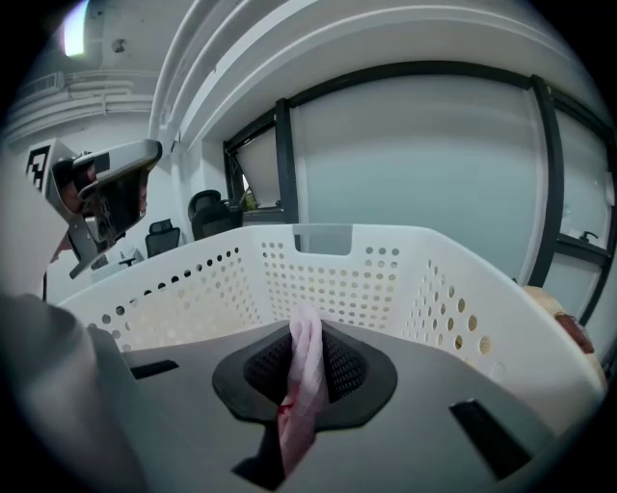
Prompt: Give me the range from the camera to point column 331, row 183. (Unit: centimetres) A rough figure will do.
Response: Approximately 91 cm.

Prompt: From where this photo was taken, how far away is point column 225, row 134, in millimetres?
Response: Approximately 1118 mm.

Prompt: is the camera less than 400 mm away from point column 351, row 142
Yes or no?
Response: No.

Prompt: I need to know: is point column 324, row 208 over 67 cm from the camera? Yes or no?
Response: Yes.

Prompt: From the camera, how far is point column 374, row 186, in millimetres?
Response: Approximately 768 mm.

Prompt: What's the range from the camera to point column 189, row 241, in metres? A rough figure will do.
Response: Approximately 1.67 m.

